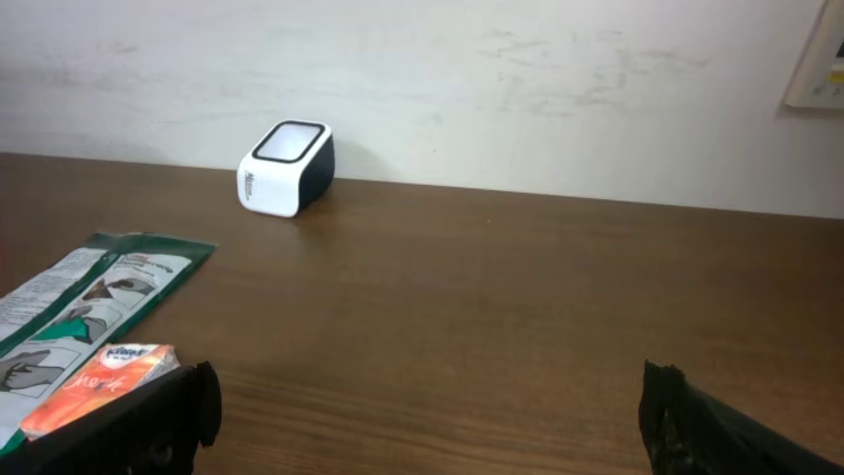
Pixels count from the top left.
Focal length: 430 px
Q1. From the tips of the fingers, how far forward along the approach axis is the green packet?
A1. The green packet: 0.215 meters.

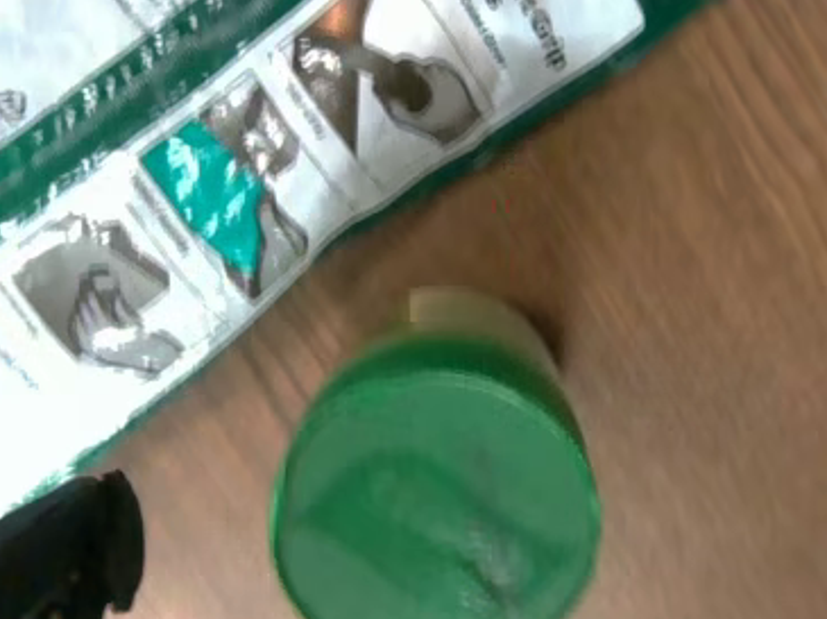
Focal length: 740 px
Q2. From the tips of the fingers, how far forward along the approach axis is the green package at pixel (x=216, y=41)?
A2. The green package at pixel (x=216, y=41): 0.127 meters.

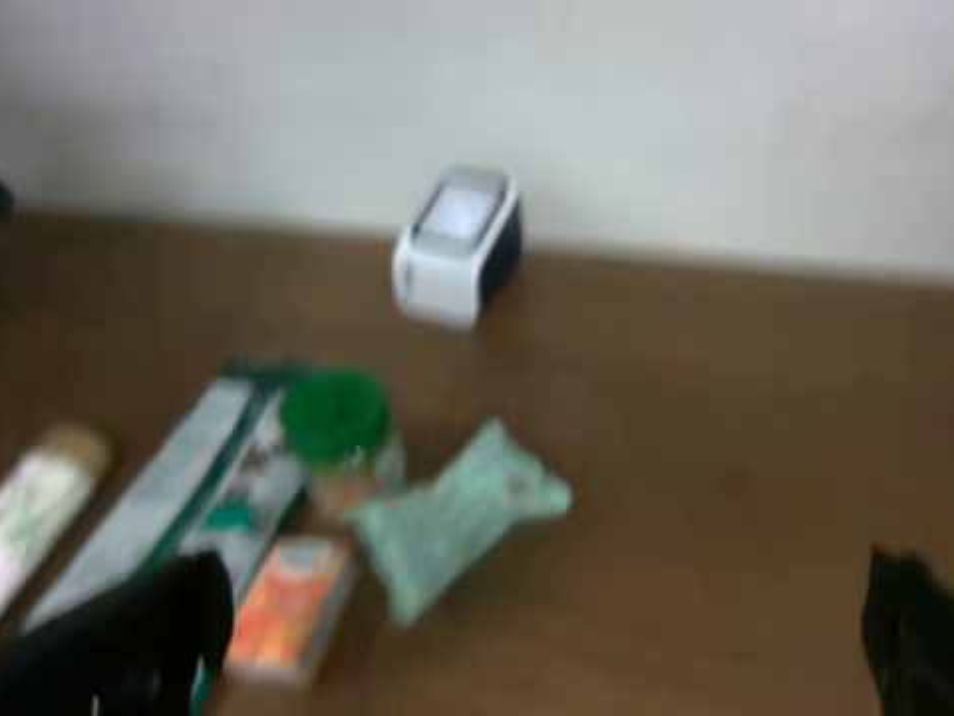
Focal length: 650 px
Q3. From the tips of the fingers, how far forward along the approach axis is the pale green packet?
A3. The pale green packet: 0.229 meters.

